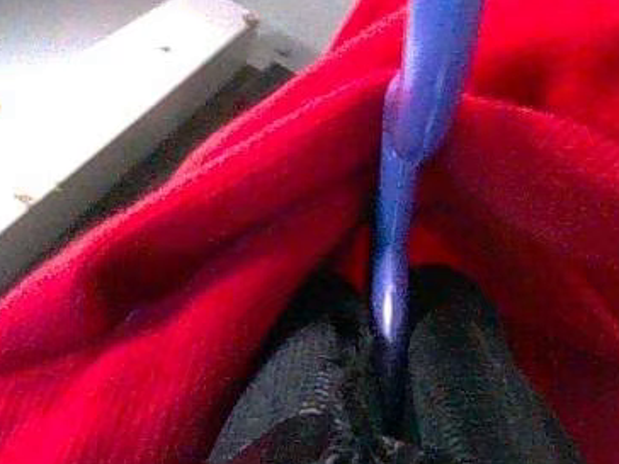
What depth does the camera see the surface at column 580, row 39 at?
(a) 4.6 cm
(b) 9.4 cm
(b)
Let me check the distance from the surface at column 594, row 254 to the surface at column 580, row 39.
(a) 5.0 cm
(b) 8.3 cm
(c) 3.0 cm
(c)
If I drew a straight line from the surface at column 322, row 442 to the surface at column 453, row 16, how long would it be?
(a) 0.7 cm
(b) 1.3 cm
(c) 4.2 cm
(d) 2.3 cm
(c)
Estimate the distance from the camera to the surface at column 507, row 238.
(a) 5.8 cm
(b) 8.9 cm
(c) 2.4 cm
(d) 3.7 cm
(b)
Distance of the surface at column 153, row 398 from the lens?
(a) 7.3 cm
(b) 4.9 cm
(a)
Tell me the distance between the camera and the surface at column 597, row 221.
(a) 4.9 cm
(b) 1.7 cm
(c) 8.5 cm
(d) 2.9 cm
(c)
